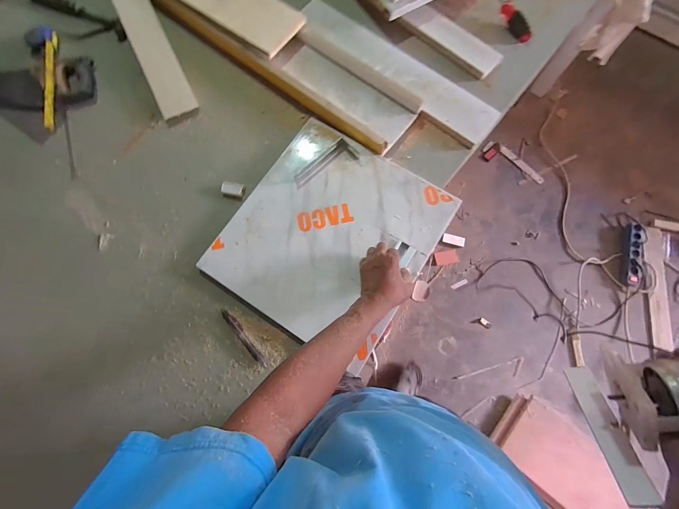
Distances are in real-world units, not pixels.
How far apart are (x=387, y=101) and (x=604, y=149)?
159.3 centimetres

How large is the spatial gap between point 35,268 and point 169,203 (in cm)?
69.5

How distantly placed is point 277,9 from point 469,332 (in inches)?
54.27

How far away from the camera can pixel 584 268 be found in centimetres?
143.1

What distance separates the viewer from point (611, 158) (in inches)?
61.98

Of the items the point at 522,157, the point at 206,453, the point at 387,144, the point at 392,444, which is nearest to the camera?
the point at 206,453

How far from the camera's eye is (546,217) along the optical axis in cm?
151.6

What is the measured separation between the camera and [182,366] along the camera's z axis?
576mm

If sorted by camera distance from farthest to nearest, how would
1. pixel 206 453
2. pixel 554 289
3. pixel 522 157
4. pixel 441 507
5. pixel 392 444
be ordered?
pixel 522 157 → pixel 554 289 → pixel 392 444 → pixel 206 453 → pixel 441 507

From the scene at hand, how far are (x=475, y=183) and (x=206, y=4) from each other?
134.3 centimetres

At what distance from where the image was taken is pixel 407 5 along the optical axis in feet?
2.359

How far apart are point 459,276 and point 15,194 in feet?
5.443

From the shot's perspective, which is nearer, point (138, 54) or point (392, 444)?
point (392, 444)

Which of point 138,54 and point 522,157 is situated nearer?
point 138,54

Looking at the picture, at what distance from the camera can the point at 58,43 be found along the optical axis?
0.800 metres

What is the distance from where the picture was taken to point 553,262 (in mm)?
1449

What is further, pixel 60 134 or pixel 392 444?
pixel 60 134

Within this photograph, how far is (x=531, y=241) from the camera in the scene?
1.485 m

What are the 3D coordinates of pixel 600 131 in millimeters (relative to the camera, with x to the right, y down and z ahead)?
(1387, -653, 1585)

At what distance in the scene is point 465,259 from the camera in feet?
4.792

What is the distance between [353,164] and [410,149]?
5.53 inches

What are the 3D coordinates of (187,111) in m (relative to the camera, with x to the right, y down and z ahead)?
(-0.373, -0.350, 0.732)

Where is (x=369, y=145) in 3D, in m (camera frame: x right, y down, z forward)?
(0.065, -0.240, 0.656)
